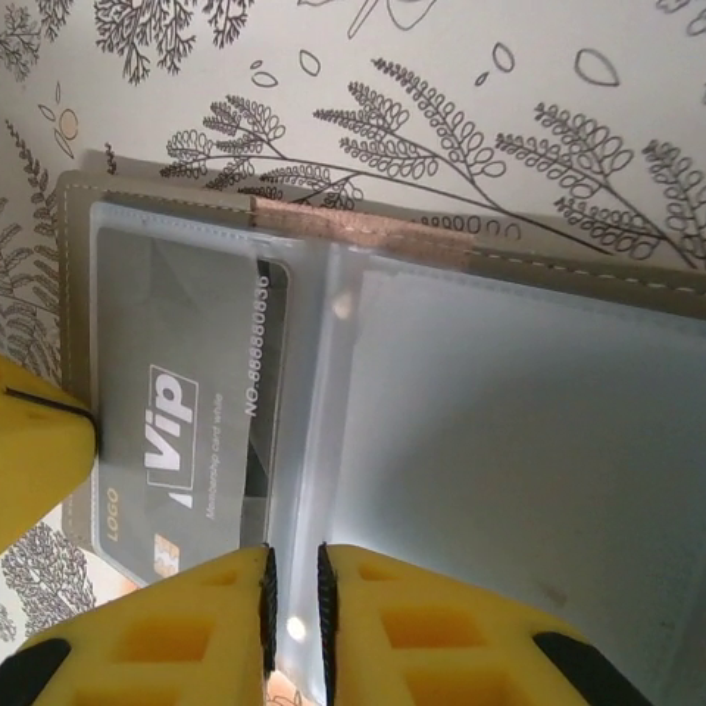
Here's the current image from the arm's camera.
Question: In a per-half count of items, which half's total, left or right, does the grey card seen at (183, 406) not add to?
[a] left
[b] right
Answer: [b] right

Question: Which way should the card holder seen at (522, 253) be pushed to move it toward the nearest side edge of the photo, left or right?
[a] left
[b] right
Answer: [b] right

